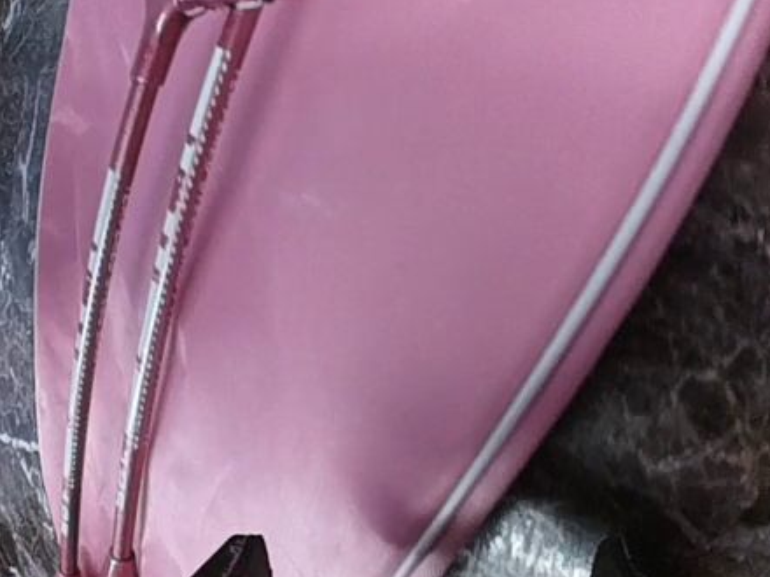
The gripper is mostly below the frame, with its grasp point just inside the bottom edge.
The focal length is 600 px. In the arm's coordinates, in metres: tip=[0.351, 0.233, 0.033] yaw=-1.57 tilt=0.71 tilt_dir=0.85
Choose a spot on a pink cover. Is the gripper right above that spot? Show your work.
Pink cover: pixel (503, 109)
Spot straight below the gripper: (476, 535)
Offset right in the picture ≈ 0.008 m
Offset up in the picture ≈ 0.078 m
Picture right, in the arm's axes = (cos(yaw), sin(yaw)) = (cos(-1.57), sin(-1.57)) = (0.001, -1.000)
Picture up, in the arm's axes = (-sin(yaw), cos(yaw)) = (1.000, 0.001)
Move = offset right × picture right + offset up × picture up = 0.008 × (0.001, -1.000) + 0.078 × (1.000, 0.001) = (0.078, -0.008) m
Target = tip + move = (0.351, 0.233) + (0.078, -0.008) = (0.429, 0.225) m
Length of the move = √(0.078² + (-0.008)²) = 0.078 m
Lined up (within 0.02 m)? 0.078 ≥ 0.02, so no
